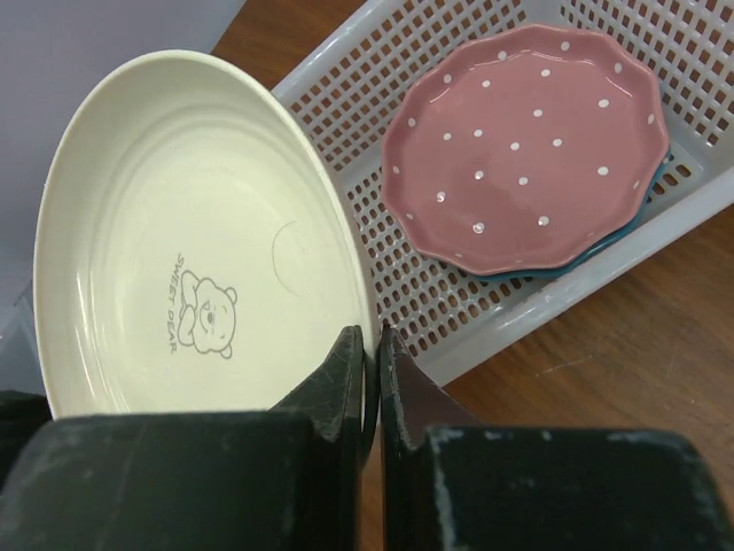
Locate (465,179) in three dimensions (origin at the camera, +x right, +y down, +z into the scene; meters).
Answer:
(0.067, -0.077, 0.338)

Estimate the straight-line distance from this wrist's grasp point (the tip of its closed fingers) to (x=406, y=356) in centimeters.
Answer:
3.7

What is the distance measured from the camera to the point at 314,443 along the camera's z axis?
41 millimetres

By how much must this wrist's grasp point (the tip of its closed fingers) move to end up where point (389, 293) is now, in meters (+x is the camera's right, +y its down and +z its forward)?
(0.012, -0.009, 0.231)

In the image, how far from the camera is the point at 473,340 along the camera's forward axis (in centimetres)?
24.0

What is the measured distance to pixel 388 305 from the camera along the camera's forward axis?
1.255 feet

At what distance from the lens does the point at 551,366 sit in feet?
1.036

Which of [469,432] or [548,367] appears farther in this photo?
[548,367]

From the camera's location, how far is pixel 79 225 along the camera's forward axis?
22.0cm

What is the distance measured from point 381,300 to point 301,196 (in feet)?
0.758

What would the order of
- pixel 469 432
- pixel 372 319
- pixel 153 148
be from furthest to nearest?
1. pixel 153 148
2. pixel 372 319
3. pixel 469 432

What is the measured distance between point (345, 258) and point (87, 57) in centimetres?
58.7

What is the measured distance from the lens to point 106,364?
0.745 ft

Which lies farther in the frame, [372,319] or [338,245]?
[338,245]

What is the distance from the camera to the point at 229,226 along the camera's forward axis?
18.2cm

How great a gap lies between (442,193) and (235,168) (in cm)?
19.8

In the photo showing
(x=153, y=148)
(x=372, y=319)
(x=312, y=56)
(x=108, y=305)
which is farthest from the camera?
(x=312, y=56)

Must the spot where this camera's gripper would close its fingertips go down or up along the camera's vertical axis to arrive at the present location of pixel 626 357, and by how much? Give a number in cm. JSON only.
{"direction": "down", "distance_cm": 3.2}

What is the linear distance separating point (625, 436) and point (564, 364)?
11.98 inches

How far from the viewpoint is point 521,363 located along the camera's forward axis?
32.6 cm

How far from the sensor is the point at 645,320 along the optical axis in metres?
0.296

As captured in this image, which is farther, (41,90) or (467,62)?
(41,90)

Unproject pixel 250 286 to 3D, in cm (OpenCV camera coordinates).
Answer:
(-5.0, 0.2, 17.9)

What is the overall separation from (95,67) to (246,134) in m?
0.531

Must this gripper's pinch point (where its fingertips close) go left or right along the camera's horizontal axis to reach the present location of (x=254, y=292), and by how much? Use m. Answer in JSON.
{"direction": "left", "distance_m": 0.047}

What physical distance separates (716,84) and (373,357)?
27.7 cm

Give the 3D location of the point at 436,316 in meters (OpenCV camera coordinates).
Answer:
(0.048, 0.027, 0.362)
